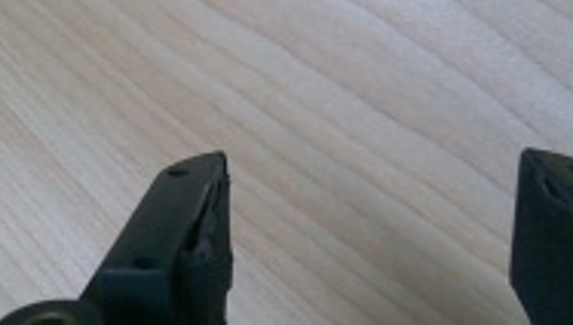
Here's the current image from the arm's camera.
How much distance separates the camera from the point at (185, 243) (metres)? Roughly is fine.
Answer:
I'd say 0.08 meters.
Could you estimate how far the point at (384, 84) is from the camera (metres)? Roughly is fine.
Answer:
The point at (384, 84) sits about 0.15 meters away.
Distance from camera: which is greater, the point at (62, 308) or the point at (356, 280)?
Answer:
My answer is the point at (356, 280).
